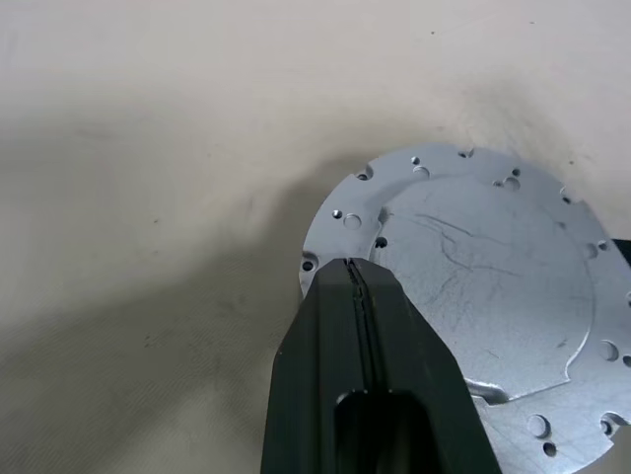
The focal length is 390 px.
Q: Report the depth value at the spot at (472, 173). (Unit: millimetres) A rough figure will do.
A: 125
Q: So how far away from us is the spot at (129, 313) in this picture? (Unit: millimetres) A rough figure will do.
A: 110
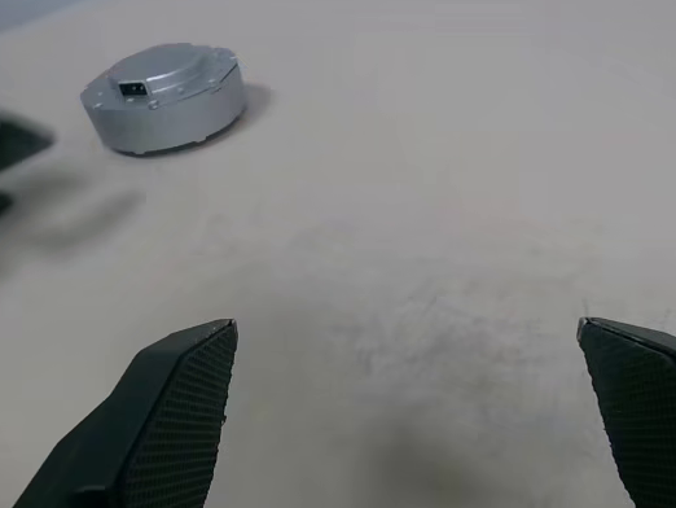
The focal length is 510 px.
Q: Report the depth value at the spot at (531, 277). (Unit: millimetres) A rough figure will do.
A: 179
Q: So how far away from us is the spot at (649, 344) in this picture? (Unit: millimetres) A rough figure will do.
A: 80
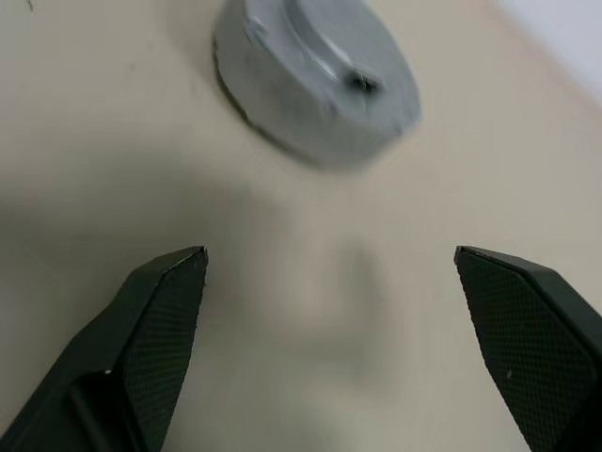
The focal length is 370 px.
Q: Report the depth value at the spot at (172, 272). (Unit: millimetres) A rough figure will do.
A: 76
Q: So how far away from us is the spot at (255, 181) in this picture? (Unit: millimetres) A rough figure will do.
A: 132
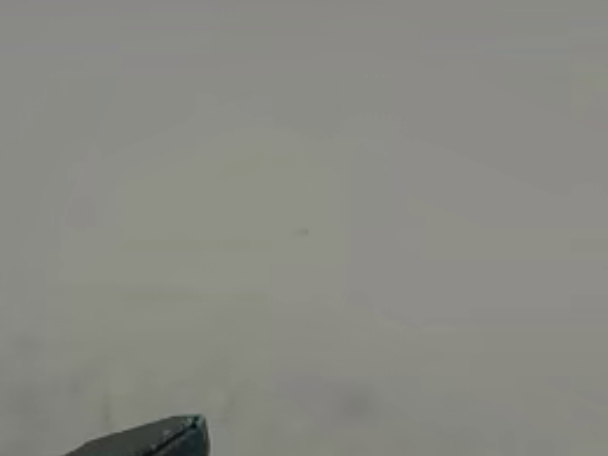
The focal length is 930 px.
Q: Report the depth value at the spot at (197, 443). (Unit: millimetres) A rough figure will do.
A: 102
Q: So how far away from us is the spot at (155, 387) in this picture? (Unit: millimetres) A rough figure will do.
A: 186
